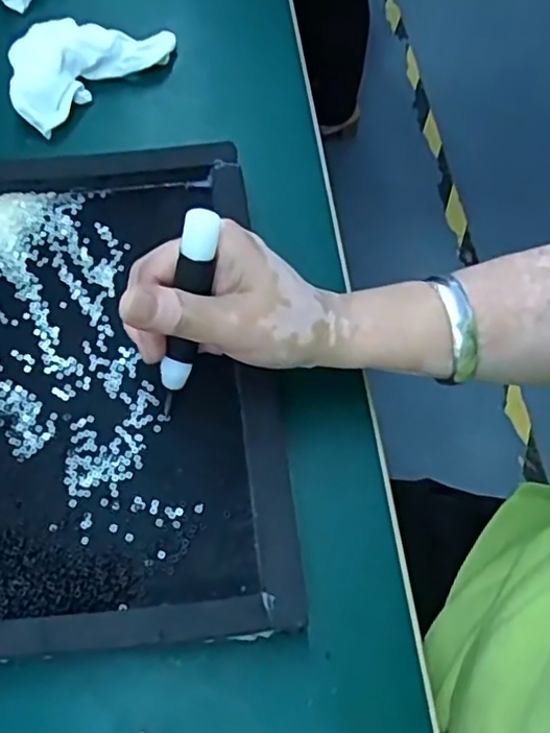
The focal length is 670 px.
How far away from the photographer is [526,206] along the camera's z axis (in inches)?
66.66

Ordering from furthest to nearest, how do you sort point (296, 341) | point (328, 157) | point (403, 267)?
1. point (328, 157)
2. point (403, 267)
3. point (296, 341)

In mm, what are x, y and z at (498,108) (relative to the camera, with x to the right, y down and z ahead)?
(530, -615, 1627)

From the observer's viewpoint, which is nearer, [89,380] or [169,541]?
[169,541]

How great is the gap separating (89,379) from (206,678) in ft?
0.55

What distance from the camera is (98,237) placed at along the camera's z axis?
425 millimetres

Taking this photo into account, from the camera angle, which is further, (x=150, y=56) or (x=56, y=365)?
(x=150, y=56)

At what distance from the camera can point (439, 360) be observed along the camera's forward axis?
0.36 meters

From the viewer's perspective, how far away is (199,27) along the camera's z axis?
1.910 ft

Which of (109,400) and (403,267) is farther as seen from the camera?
(403,267)

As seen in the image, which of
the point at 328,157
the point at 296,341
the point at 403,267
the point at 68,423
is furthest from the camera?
the point at 328,157

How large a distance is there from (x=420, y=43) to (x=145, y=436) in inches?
65.63

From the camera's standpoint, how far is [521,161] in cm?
163.9

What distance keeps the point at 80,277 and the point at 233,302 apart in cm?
14.1

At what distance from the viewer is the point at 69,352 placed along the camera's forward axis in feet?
1.25

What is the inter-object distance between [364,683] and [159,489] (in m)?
0.14

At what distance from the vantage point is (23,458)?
13.82 inches

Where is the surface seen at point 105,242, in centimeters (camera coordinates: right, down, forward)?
(-10.8, -7.9, 42.3)

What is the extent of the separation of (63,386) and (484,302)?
0.23 metres

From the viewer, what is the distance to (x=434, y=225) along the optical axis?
4.727ft

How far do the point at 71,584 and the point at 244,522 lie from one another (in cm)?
9.0

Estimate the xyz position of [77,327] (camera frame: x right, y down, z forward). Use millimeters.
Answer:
(-116, -23, 390)

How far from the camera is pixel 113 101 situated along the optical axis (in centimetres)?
50.7
